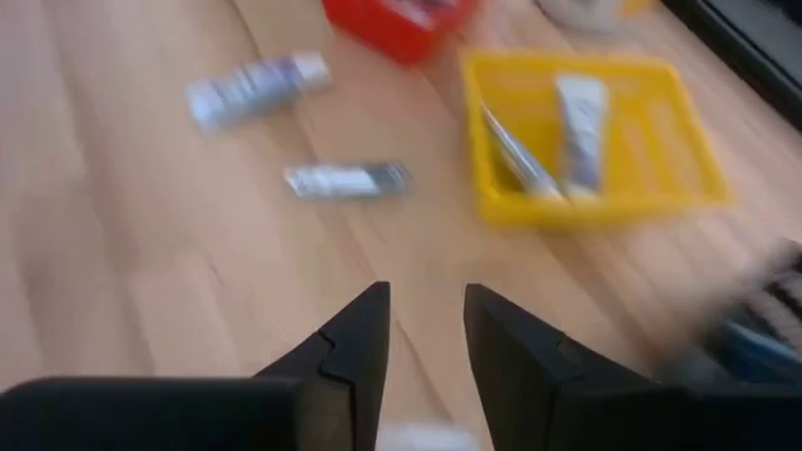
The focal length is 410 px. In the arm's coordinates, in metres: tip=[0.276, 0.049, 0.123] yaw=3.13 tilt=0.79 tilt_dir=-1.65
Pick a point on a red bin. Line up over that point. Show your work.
Red bin: at (407, 39)
Spot straight below the gripper: (398, 359)
Error right in the picture ≈ 0.004 m
Error up in the picture ≈ 0.228 m
Picture right, in the arm's axes = (cos(yaw), sin(yaw)) = (cos(3.13), sin(3.13)) = (-1.000, 0.012)
Picture up, in the arm's axes = (-sin(yaw), cos(yaw)) = (-0.012, -1.000)
Move = error right × picture right + error up × picture up = 0.004 × (-1.000, 0.012) + 0.228 × (-0.012, -1.000) = (-0.007, -0.228) m
Target = tip + move = (0.276, 0.049) + (-0.007, -0.228) = (0.269, -0.179) m
Length of the move = √((-0.007)² + (-0.228)²) = 0.228 m
Lined up before moving (within 0.02 m)? 0.228 ≥ 0.02, so no
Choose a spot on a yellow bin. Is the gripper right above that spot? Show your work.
Yellow bin: at (664, 181)
Spot straight below the gripper: (398, 359)
Error right in the picture ≈ 0.182 m
Error up in the picture ≈ 0.116 m
Picture right, in the arm's axes = (cos(yaw), sin(yaw)) = (cos(3.13), sin(3.13)) = (-1.000, 0.012)
Picture up, in the arm's axes = (-sin(yaw), cos(yaw)) = (-0.012, -1.000)
Move = error right × picture right + error up × picture up = 0.182 × (-1.000, 0.012) + 0.116 × (-0.012, -1.000) = (-0.183, -0.114) m
Target = tip + move = (0.276, 0.049) + (-0.183, -0.114) = (0.093, -0.065) m
Length of the move = √((-0.183)² + (-0.114)²) = 0.216 m
Lined up (within 0.02 m)? 0.216 ≥ 0.02, so no
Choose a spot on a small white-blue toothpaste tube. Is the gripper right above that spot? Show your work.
Small white-blue toothpaste tube: at (268, 82)
Spot straight below the gripper: (398, 359)
Error right in the picture ≈ -0.096 m
Error up in the picture ≈ 0.189 m
Picture right, in the arm's axes = (cos(yaw), sin(yaw)) = (cos(3.13), sin(3.13)) = (-1.000, 0.012)
Picture up, in the arm's axes = (-sin(yaw), cos(yaw)) = (-0.012, -1.000)
Move = error right × picture right + error up × picture up = -0.096 × (-1.000, 0.012) + 0.189 × (-0.012, -1.000) = (0.094, -0.190) m
Target = tip + move = (0.276, 0.049) + (0.094, -0.190) = (0.370, -0.141) m
Length of the move = √(0.094² + (-0.190)²) = 0.212 m
Lined up (within 0.02 m)? 0.212 ≥ 0.02, so no
